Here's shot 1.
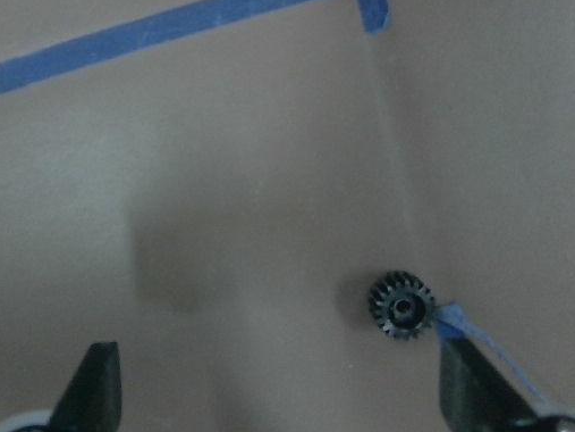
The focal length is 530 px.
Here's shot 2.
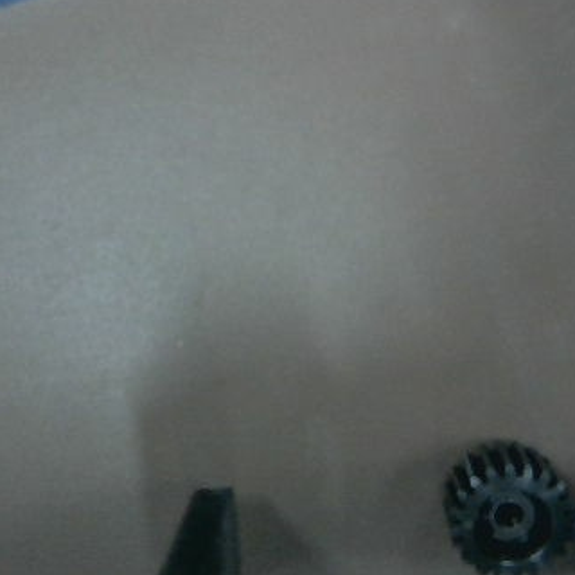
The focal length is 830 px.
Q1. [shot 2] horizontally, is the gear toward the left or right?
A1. right

